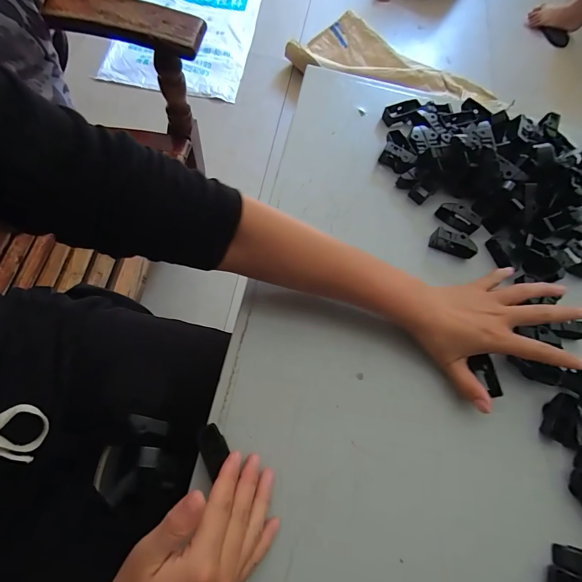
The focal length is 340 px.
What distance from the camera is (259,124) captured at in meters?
1.303

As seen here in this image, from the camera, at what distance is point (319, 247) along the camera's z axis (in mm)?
307

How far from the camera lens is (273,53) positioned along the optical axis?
1.326 meters

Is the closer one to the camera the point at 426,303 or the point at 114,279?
the point at 426,303

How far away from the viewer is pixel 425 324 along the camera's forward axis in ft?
1.076

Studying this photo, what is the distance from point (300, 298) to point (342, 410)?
0.392ft

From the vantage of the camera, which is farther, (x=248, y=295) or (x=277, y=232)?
(x=248, y=295)

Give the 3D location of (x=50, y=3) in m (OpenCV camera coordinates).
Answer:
(-0.409, -0.489, 0.536)

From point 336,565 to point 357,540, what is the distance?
26 mm

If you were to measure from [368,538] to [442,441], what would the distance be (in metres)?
0.109

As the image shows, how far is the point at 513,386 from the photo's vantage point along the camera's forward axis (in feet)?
1.197

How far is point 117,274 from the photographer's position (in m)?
0.619

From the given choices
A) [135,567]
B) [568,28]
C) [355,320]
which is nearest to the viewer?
[135,567]

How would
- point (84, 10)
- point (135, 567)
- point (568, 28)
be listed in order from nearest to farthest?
point (135, 567)
point (84, 10)
point (568, 28)

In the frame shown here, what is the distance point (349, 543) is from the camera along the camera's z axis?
11.96 inches

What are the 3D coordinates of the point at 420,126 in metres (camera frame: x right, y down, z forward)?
(0.171, -0.222, 0.464)

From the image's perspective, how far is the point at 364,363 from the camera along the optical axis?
1.172 ft

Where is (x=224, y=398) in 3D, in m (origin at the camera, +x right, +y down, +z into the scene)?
(-0.065, 0.103, 0.328)

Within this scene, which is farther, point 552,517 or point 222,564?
point 552,517

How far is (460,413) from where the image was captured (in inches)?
13.68

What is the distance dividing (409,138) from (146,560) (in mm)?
507

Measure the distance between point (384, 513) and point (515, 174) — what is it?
1.296ft
